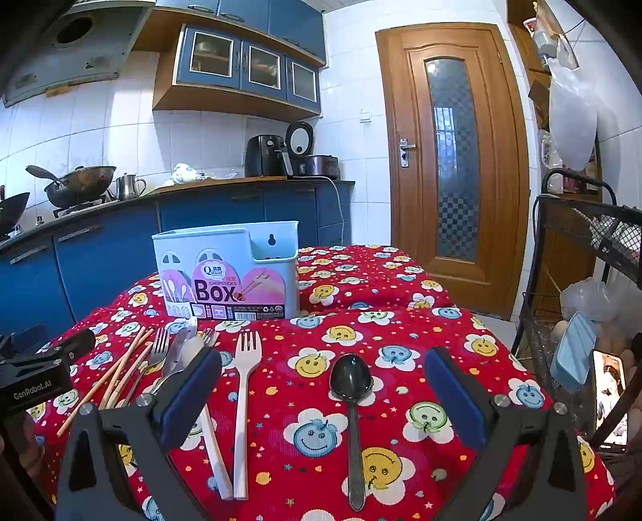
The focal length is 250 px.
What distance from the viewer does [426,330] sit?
0.232 m

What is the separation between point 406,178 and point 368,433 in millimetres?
1460

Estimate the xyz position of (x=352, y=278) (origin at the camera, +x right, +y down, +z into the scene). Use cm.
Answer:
(4.7, -0.1, 38.1)

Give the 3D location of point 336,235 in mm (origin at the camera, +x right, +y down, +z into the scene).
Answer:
(89, -267, 1521)

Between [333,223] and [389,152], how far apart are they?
578mm

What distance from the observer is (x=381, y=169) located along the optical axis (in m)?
1.421

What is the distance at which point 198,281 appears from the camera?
266 millimetres

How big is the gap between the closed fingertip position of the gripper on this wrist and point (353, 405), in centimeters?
5.3

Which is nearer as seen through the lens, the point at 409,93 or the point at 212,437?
the point at 212,437

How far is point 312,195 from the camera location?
49.89 inches

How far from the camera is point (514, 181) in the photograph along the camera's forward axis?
0.968 meters

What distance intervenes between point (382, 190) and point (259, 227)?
134.0 centimetres

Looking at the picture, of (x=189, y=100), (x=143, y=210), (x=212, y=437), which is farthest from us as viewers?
(x=189, y=100)

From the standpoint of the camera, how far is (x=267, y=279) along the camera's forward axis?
27.0 centimetres

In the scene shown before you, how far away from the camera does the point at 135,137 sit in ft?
2.675

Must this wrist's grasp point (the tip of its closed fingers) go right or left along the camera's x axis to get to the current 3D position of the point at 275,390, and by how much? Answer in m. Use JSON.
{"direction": "left", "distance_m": 0.036}

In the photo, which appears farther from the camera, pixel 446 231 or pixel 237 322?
pixel 446 231

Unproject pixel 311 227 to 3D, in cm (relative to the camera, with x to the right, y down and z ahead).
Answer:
(-5.7, -27.8, 130.7)

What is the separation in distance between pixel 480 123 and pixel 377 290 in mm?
1356

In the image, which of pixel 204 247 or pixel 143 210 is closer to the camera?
pixel 204 247

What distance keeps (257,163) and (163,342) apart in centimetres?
121.7

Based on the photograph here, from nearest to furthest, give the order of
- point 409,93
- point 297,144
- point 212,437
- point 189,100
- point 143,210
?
1. point 212,437
2. point 143,210
3. point 189,100
4. point 409,93
5. point 297,144

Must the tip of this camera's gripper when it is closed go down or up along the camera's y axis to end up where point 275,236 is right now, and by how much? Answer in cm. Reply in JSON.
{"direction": "up", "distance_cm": 9.1}

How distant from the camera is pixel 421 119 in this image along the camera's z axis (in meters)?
1.135

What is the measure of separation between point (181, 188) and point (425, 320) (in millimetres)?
781

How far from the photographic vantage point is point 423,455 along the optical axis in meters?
0.105

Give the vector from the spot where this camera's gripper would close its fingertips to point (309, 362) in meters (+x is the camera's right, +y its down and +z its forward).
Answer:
(-0.011, 0.035, 0.072)
